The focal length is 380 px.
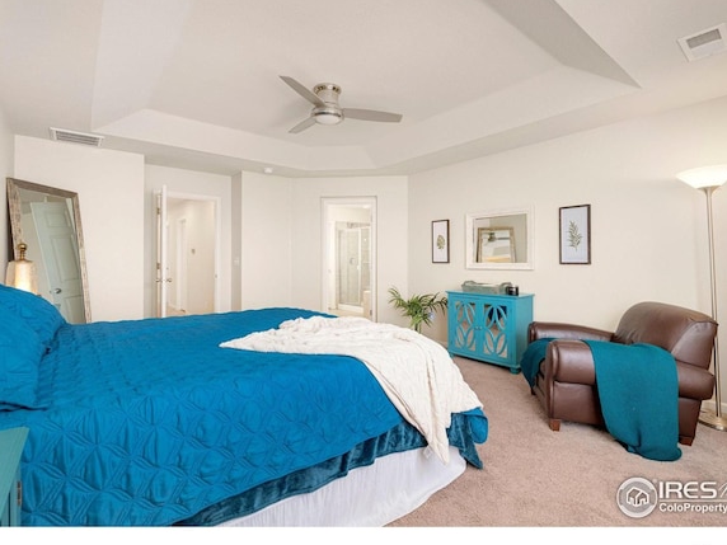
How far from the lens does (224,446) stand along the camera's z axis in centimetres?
131

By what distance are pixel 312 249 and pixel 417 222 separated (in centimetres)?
159

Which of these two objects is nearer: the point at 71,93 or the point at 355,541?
the point at 355,541

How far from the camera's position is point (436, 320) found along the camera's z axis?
5.23 meters

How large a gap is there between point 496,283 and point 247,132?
3.44m

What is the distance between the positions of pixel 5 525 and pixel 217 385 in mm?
646

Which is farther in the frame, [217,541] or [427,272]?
[427,272]

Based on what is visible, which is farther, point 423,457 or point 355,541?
point 423,457

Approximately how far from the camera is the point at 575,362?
2438mm

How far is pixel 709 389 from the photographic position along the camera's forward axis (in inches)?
88.9

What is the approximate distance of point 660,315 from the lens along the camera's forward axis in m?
2.63

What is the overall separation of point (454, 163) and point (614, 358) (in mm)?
3160

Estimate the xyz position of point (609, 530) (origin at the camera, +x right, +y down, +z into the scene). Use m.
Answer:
(0.55, 0.58, 0.86)

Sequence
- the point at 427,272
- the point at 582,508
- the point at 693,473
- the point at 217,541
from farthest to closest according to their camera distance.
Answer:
the point at 427,272 → the point at 693,473 → the point at 582,508 → the point at 217,541

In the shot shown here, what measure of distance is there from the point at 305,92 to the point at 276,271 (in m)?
3.19

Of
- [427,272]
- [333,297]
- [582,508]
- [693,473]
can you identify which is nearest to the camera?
[582,508]

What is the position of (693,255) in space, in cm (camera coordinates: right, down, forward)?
(264, -13, 306)

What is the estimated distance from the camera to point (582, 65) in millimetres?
2840

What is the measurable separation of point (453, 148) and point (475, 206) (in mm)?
831

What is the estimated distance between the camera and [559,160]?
3893mm

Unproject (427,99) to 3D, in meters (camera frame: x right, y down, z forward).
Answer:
(0.62, -1.66, 3.67)

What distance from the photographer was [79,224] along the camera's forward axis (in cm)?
397

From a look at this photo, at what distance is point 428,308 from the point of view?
516 centimetres
